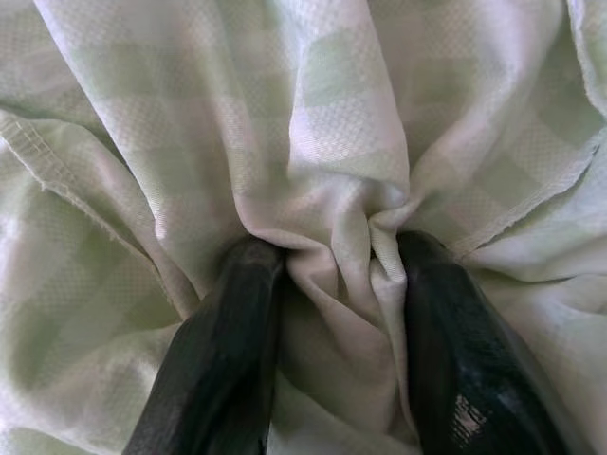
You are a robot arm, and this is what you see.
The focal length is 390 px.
- How far away does the point at (525, 171) sit from the point where this was shot?
- In this image, the depth of the point at (525, 171) is roughly 8.5 cm.
- At which pixel can you see the cloth, and how far away, in cm?
- (322, 122), 6.8 cm
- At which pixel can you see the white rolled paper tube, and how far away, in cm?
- I'd need a view that shows the white rolled paper tube, and this one doesn't.
- Depth of the point at (288, 194) from the viewer?
- The distance between the lens and the point at (288, 194) is 8.3 cm.
